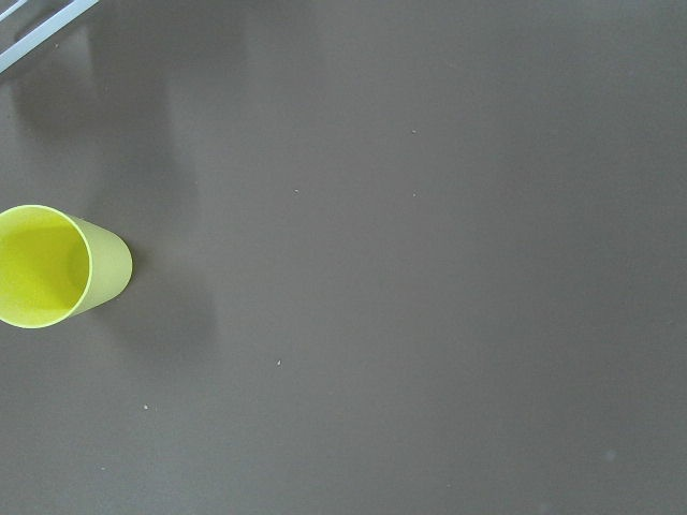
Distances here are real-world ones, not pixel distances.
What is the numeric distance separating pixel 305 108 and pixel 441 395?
239mm

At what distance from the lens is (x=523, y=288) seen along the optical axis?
0.375m

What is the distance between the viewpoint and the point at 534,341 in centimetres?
37.5

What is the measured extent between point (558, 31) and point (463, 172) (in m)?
0.129

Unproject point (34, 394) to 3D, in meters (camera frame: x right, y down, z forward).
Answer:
(-0.233, 0.101, 0.376)

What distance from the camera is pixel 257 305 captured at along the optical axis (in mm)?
376

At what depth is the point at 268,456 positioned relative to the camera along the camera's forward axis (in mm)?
375

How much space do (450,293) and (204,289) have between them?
0.185 m

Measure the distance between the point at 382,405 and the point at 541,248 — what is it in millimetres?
168

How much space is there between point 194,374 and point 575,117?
13.64 inches

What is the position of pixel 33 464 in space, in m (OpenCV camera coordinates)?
(-0.235, 0.154, 0.376)

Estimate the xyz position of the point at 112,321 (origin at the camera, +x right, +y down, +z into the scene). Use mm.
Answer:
(-175, 46, 376)

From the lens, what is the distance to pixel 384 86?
0.377 meters

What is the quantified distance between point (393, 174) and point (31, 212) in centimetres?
24.2

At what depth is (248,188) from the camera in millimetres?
376

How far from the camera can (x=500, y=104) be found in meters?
0.376

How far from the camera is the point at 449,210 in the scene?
1.233ft

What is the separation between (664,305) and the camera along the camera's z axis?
0.375 meters
